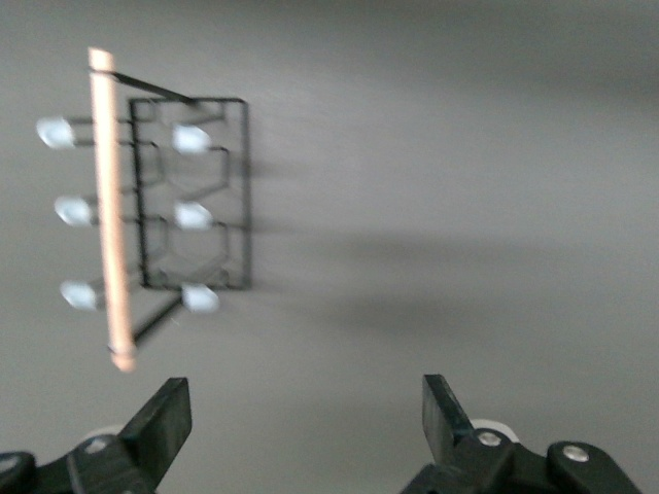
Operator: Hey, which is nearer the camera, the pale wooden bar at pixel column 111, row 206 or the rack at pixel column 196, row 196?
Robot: pale wooden bar
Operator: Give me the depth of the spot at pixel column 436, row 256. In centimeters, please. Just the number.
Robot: 48.7
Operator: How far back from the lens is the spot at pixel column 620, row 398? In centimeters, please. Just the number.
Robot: 52.5
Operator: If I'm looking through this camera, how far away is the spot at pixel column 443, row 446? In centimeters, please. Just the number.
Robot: 12.3
